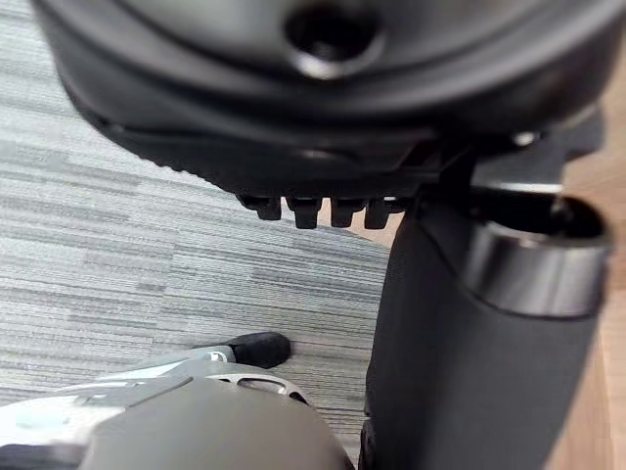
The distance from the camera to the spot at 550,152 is two inches.
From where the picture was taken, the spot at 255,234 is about twenty-five inches away.
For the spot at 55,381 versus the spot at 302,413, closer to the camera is the spot at 302,413.
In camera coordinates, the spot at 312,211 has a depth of five inches.
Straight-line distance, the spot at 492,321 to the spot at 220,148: two inches.
